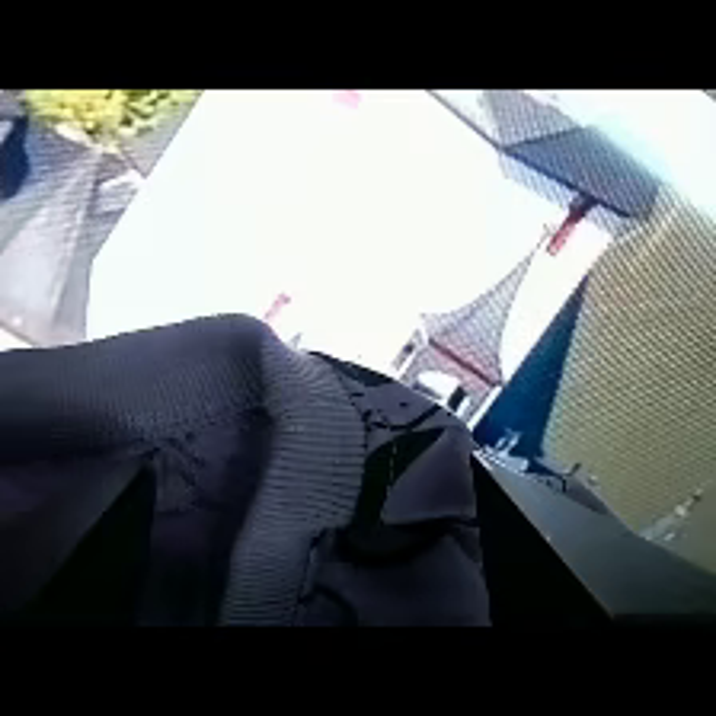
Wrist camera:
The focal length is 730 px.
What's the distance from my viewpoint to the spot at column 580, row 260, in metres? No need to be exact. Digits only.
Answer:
0.20
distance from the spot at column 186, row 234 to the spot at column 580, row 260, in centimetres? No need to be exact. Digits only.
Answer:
11
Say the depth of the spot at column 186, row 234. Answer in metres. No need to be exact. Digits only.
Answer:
0.20
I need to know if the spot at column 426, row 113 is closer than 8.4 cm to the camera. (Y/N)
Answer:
N
